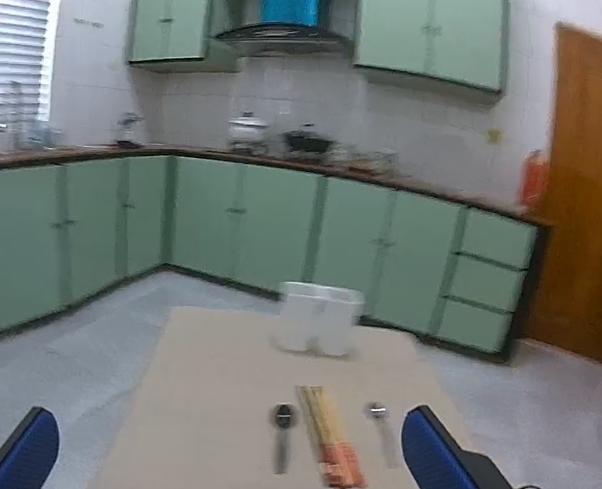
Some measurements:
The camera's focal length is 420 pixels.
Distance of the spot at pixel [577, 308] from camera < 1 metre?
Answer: no
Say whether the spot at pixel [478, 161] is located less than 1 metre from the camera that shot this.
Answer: no
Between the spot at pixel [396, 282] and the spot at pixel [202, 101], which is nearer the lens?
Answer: spot at pixel [396, 282]
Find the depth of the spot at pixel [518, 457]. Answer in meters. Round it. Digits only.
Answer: 1.3
